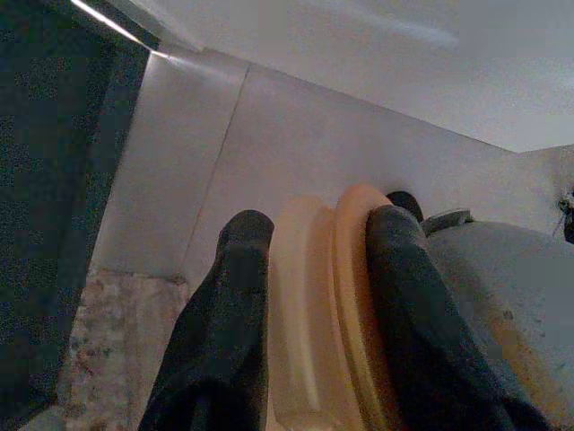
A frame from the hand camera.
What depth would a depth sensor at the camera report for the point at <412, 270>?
About 6.7 cm.
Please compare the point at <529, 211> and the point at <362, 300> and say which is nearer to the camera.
Should be the point at <362, 300>.
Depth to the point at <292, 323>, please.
6.8 cm, roughly.
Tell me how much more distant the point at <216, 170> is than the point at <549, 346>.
Estimated 58.0 cm.
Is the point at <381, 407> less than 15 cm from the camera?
Yes.
